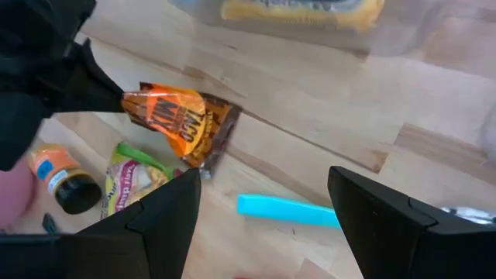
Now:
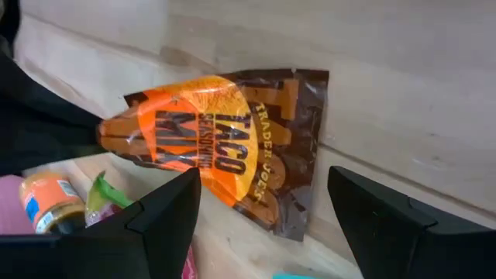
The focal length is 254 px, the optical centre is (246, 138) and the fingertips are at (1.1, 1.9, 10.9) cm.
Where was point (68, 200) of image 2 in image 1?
[74, 165]
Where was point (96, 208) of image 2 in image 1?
[120, 161]
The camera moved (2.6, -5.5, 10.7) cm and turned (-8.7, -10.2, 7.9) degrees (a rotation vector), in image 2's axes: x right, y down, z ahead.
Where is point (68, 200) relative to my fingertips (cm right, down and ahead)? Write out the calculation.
Match in image 1: (74, 165)
Lens distortion: small
Without the rotation = (74, 165) rotated by (8.7, 10.2, -7.9) degrees = (137, 144)
Disparity in x = 137 − 68 = 69 px
Pixels from centre = 137 − 246 = -109 px
Depth = (focal length × move right − pixels from centre × move ahead) / disparity = (254 × 2.6 − (-109) × 10.7) / 69 = (660.4 − (-1166.3)) / 69 = 1826.7 / 69 = 26.5 cm
Right of the camera ≈ -18.9 cm
Down from the camera ≈ 6.6 cm
Offset = (right, down, depth) − fingertips = (-18.9, 6.6, 26.5) − (1.1, 1.9, 10.9) = (-20.0, 4.7, 15.6) cm
Would the fingertips close on that exact spot? no
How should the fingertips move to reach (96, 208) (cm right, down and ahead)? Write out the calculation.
Match in image 1: (120, 161)
Lens distortion: small
Without the rotation = (120, 161) rotated by (8.7, 10.2, -7.9) degrees = (174, 135)
Disparity in x = 174 − 96 = 78 px
Pixels from centre = 174 − 246 = -72 px
Depth = (focal length × move right − pixels from centre × move ahead) / disparity = (254 × 2.6 − (-72) × 10.7) / 78 = (660.4 − (-770.4)) / 78 = 1430.8 / 78 = 18.3 cm
Right of the camera ≈ -11.0 cm
Down from the camera ≈ 5.2 cm
Offset = (right, down, depth) − fingertips = (-11.0, 5.2, 18.3) − (1.1, 1.9, 10.9) = (-12.1, 3.3, 7.4) cm
Would the fingertips close on that exact spot? no
